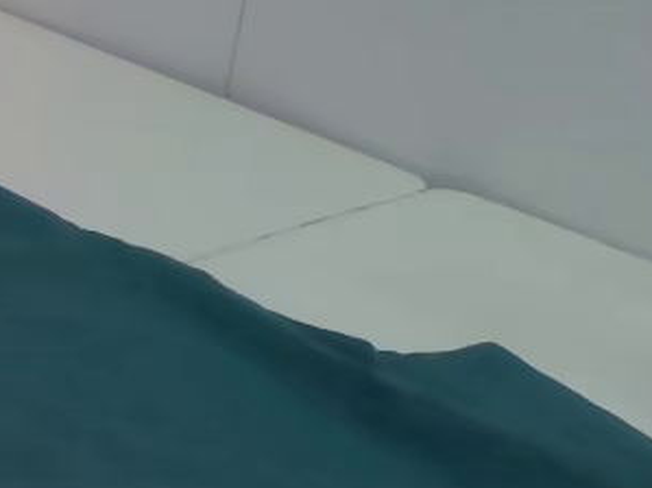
In this image, which is closer: the spot at (62, 7) or the spot at (70, 112)?
The spot at (70, 112) is the nearer one.

Say how far the spot at (293, 94) is from the spot at (439, 140). In cm, please.
Just about 12.2 centimeters.

What's the camera depth reading for the spot at (70, 22)? In cm, please.
It's 106.0 centimeters away.

The spot at (70, 112) to the spot at (62, 7), how far? In cm, please.
Roughly 22.5 centimeters in a straight line.

what depth is the spot at (293, 94) at
In cm, please.
Depth: 96.9 centimeters.

